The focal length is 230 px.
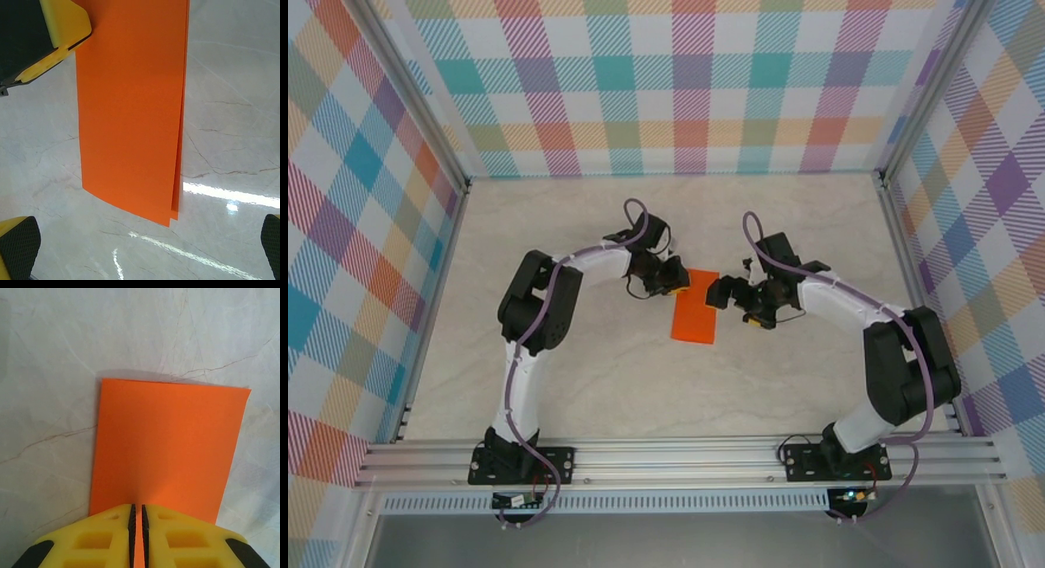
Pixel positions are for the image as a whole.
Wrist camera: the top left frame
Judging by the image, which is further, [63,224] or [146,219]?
[63,224]

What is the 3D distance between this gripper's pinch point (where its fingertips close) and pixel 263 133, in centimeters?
7.6

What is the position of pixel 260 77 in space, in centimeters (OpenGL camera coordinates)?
(6.0, 3.1, -11.1)

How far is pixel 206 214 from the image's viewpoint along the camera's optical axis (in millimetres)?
152

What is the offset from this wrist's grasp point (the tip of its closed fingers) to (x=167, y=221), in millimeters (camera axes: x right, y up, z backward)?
(17, -27, -83)

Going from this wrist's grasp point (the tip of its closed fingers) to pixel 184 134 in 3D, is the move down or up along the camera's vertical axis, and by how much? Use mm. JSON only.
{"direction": "up", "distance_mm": 39}

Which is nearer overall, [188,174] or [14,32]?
[14,32]

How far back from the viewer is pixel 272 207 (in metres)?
0.125

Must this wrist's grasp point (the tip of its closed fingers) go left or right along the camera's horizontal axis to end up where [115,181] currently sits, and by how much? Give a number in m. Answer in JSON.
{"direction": "left", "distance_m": 0.025}

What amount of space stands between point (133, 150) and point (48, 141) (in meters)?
0.114

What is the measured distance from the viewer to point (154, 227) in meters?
0.185

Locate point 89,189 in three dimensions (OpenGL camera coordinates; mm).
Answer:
(-49, -49, -224)

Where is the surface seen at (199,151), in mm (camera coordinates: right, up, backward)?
(38, -7, -143)

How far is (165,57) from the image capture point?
5.47 inches

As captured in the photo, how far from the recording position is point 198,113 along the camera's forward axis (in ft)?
0.446

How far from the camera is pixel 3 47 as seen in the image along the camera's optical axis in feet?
0.408

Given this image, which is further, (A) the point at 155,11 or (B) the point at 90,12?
(B) the point at 90,12

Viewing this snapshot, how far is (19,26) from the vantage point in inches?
4.95

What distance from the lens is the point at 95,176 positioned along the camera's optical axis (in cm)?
21.0

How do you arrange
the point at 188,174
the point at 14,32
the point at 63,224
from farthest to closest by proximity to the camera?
the point at 63,224 → the point at 188,174 → the point at 14,32

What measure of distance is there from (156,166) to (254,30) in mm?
103

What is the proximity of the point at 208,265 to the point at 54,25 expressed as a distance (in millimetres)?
188

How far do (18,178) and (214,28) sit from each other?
309mm

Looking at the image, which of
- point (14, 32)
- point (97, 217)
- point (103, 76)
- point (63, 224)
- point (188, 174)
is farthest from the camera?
point (63, 224)

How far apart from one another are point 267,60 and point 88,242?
241 millimetres

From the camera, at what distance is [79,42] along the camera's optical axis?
6.46 inches

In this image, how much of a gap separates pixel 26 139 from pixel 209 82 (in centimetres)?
22.7
